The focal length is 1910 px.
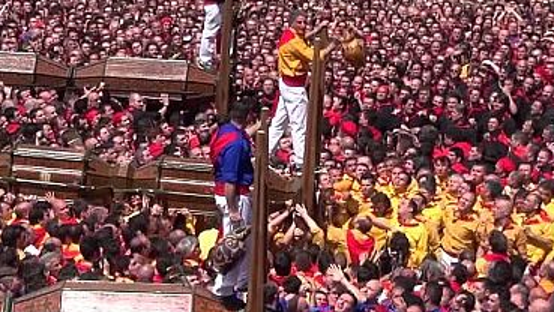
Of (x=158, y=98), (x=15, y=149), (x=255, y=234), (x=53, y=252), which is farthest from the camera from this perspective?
(x=158, y=98)

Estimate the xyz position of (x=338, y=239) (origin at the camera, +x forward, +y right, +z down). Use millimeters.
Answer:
(16422, 526, 714)

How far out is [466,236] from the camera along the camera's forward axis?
1614 centimetres

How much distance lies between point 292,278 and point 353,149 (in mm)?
4252

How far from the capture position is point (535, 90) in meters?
21.8

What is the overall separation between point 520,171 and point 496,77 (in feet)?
16.6

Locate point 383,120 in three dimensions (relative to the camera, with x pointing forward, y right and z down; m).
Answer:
(21.01, 1.17, -0.39)

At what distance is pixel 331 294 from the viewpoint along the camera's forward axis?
1433 cm

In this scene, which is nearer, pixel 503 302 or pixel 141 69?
pixel 503 302

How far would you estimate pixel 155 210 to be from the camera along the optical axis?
1742 centimetres

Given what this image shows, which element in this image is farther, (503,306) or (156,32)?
(156,32)

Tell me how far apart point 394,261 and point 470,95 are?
615 centimetres

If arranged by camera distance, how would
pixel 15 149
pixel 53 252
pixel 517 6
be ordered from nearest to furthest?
1. pixel 53 252
2. pixel 15 149
3. pixel 517 6

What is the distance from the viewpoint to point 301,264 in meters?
15.4

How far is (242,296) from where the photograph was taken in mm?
13973

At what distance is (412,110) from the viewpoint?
21.4m

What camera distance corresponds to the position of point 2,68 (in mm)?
22550

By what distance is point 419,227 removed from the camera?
1621 centimetres

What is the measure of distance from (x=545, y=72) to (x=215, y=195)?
295 inches

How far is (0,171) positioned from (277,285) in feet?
15.6

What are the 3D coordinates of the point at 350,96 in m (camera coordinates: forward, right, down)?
(21.89, 0.84, -0.68)

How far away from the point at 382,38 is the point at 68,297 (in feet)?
39.6

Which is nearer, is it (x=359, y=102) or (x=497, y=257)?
(x=497, y=257)
